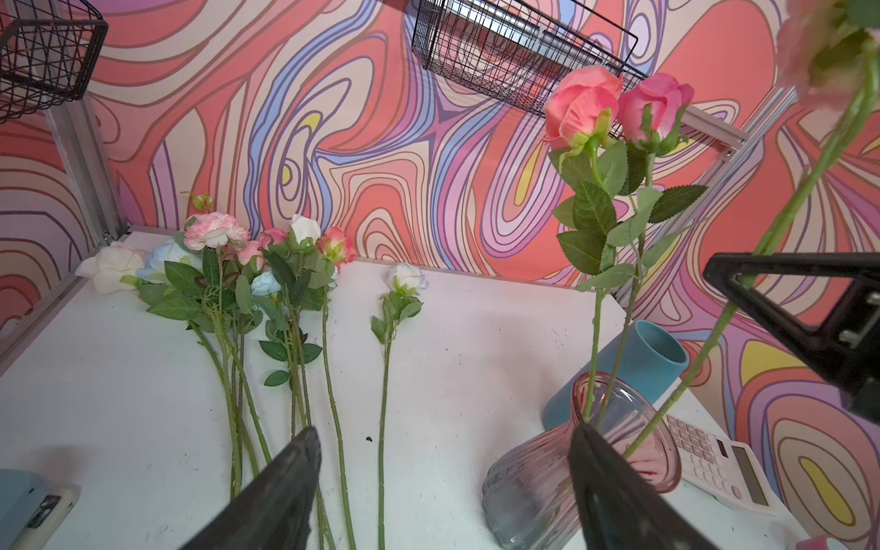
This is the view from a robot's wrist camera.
Comparing the flower seen at column 117, row 260 with the white rose seen at column 404, row 277, the nearer to the camera is the flower.
For the calculator versus the blue cup, the deeper object is the calculator.
The distance separating the calculator seen at column 719, row 463 and the blue cup seen at column 655, row 361 is roughly 34.6 cm.
The true width of the white rose seen at column 404, row 277 is 6.5 cm.
